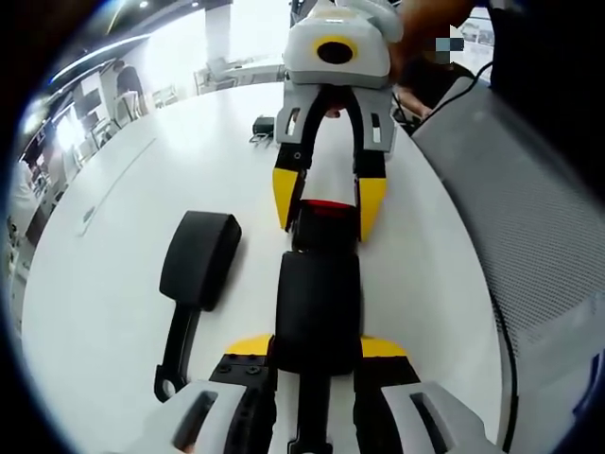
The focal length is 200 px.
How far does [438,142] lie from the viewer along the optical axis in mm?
260

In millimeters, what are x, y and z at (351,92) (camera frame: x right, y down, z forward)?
(33, -127, 133)

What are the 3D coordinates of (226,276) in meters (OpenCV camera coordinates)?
(-0.068, 0.028, 0.147)

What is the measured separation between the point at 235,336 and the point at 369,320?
0.096 meters

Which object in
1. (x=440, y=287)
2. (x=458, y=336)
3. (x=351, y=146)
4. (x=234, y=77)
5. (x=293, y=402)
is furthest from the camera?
(x=234, y=77)

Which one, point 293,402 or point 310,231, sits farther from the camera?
point 310,231

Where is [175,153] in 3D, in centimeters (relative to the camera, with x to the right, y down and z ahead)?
(-23.7, -15.3, 26.3)

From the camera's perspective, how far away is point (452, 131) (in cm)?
22.4

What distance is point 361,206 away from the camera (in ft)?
0.475

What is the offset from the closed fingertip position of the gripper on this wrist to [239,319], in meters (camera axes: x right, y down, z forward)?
(-0.055, -0.003, 0.014)

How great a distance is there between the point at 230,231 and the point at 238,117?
12.90 inches

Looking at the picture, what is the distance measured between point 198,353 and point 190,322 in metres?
0.024

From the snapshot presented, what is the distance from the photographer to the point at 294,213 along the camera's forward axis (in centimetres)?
16.7

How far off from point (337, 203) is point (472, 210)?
0.201 meters

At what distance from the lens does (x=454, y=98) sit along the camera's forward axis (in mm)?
202

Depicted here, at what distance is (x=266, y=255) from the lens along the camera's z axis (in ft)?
0.525

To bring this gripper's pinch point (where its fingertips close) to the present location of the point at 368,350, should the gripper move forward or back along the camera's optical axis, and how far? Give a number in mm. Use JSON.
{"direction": "back", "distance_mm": 31}

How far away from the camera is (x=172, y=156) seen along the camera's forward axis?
10.16 inches

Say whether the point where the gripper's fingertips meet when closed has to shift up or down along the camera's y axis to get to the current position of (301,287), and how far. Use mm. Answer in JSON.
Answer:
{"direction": "up", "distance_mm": 34}

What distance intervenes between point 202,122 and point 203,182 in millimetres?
258

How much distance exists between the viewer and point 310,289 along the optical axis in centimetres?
10.7

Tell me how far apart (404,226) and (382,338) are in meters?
0.111

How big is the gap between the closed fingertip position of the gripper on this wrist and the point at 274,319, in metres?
0.034

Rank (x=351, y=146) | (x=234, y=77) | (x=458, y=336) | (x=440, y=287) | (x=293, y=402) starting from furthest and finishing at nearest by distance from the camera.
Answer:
(x=234, y=77) → (x=351, y=146) → (x=440, y=287) → (x=458, y=336) → (x=293, y=402)

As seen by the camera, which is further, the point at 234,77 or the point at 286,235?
the point at 234,77

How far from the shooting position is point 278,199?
15.4 centimetres

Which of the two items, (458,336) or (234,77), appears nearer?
(458,336)
